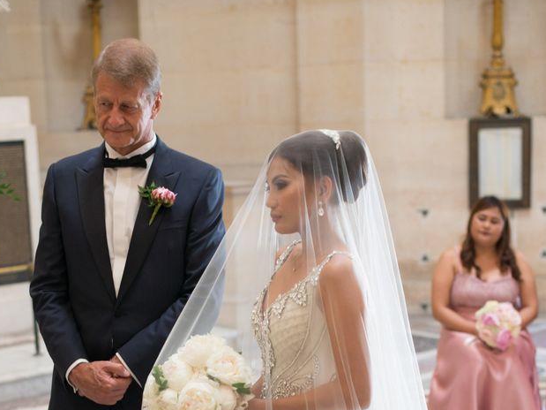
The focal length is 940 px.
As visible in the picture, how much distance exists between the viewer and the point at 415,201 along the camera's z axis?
9.29 metres

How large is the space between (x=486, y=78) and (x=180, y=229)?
6.96 m

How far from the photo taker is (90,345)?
9.91 feet

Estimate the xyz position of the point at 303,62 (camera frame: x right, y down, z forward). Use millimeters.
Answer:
(308, -1423, 9376)

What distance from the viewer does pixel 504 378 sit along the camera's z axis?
545cm

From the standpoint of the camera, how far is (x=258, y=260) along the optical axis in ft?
9.55

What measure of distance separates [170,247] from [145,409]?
1.91 feet

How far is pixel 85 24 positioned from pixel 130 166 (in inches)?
326

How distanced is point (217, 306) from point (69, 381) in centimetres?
56

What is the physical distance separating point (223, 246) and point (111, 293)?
41 cm

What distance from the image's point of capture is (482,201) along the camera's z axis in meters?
5.84

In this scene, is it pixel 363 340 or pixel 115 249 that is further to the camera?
pixel 115 249

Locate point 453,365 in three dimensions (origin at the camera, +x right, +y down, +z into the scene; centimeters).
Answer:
(108, 95, 560)

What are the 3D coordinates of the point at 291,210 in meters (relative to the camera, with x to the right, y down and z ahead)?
(0.05, 0.02, 2.60)

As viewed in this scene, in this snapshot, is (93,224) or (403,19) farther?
(403,19)

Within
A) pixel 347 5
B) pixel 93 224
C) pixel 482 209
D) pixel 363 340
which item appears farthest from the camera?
pixel 347 5

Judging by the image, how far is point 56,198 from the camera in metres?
3.09

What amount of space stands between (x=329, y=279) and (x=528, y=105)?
7.52 m

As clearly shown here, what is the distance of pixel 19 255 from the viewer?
8.19 meters

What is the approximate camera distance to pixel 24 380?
6758mm

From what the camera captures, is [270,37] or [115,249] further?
[270,37]

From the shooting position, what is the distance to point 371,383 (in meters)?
2.59

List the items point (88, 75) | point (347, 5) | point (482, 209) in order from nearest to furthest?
point (482, 209) < point (347, 5) < point (88, 75)
